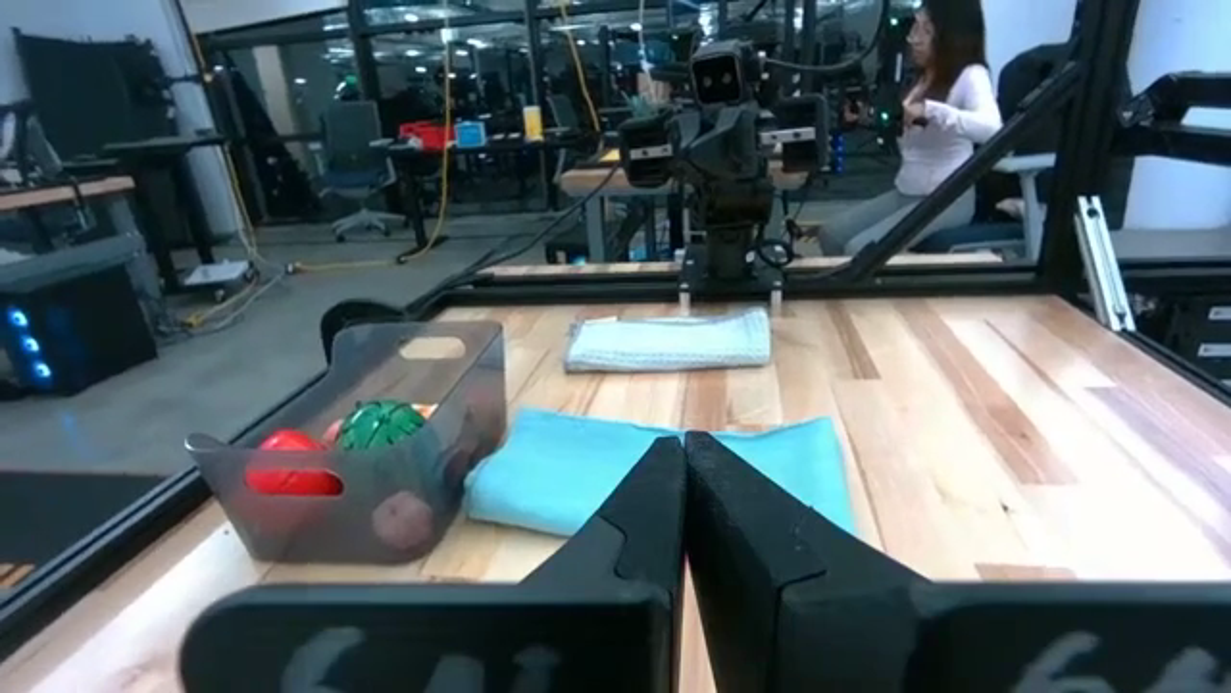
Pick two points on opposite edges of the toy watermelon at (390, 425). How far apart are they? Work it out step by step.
True size ≈ 5.2 cm
Edges: (343, 425), (424, 425)
Size in the image = 424 − 343 = 81 px
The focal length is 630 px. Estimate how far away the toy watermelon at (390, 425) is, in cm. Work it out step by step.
Distance = focal length × true size ÷ size in the image = 630 × 5.2 ÷ 81 = 40.4 cm
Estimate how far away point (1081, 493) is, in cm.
37.9
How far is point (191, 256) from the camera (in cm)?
421.8
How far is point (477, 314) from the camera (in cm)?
77.3
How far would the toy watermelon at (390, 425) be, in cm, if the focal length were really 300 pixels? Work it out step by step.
Distance = focal length × true size ÷ size in the image = 300 × 5.2 ÷ 81 = 19.3 cm
